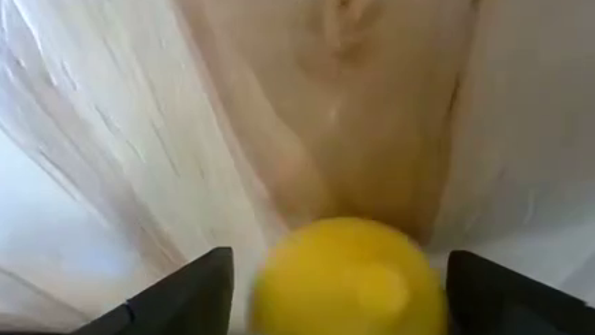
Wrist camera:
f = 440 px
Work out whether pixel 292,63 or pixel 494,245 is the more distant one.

pixel 494,245

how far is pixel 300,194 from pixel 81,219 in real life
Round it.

roughly 6 cm

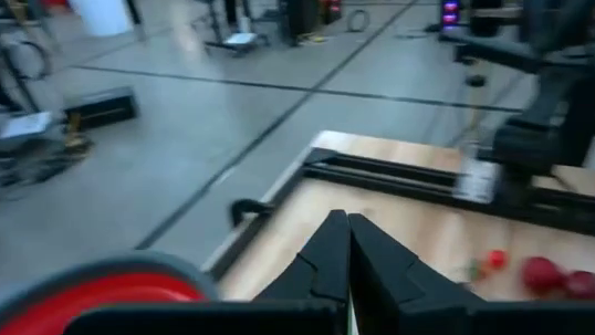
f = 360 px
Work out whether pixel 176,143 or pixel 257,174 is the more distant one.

pixel 176,143

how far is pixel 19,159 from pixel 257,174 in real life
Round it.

roughly 176 cm

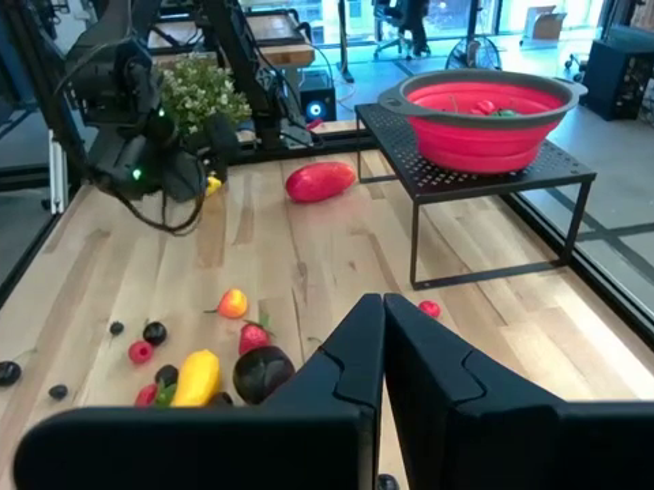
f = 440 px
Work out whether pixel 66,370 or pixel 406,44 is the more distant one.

pixel 406,44

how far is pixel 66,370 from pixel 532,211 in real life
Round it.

roughly 63 cm

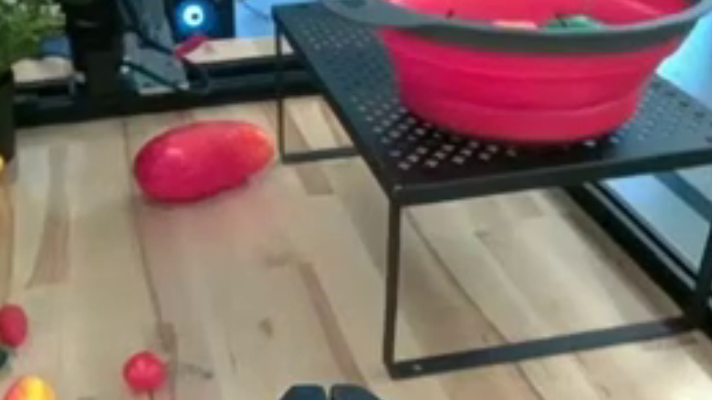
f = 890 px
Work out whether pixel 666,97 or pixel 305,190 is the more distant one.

pixel 305,190

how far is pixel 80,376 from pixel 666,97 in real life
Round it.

roughly 40 cm

